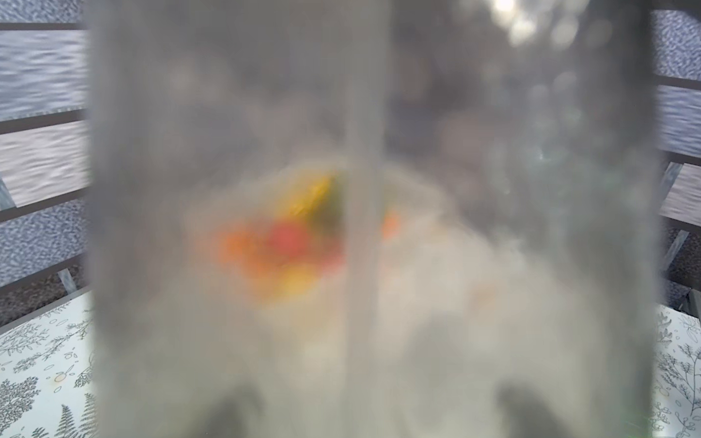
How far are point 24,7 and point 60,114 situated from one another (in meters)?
0.106

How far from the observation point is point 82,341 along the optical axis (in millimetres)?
406

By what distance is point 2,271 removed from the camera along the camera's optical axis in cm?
43.4

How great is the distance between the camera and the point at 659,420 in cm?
33.1

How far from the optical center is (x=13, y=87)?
1.283ft

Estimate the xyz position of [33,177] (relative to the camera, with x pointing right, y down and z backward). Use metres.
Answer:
(-0.382, -0.047, -0.429)

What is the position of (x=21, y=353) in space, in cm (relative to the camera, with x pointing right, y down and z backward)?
(-35.8, 13.7, -39.3)

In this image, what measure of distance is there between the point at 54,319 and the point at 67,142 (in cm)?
20.4

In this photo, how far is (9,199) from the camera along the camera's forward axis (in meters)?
0.418

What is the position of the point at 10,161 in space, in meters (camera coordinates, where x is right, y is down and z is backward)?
(-0.389, -0.063, -0.409)

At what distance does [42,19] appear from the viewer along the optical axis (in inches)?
15.36

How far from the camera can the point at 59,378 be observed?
14.51 inches

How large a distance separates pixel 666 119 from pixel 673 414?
35.9 cm

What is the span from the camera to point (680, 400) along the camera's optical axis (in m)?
0.346

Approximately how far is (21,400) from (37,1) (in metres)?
0.390

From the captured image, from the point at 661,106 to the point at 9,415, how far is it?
82.9 cm

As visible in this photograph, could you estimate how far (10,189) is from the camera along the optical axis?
0.416 m
